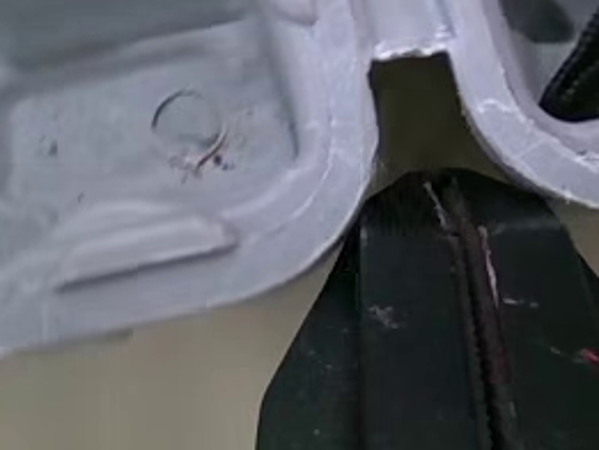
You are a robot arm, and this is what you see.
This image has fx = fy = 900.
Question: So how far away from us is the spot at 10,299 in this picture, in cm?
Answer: 8.2 cm

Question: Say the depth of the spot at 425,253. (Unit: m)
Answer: 0.079 m

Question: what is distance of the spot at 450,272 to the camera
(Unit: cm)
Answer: 7.7 cm

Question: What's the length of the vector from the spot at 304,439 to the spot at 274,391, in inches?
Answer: 0.2 in

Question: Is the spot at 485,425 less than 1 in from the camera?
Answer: no

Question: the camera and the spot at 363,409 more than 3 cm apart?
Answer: yes

